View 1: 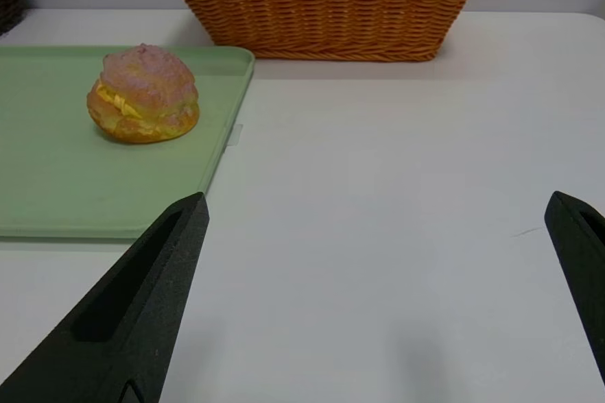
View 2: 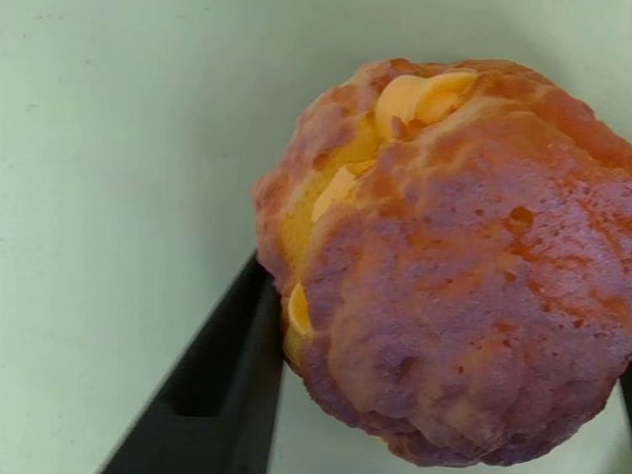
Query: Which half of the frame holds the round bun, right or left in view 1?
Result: left
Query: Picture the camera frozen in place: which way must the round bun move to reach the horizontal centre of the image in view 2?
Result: left
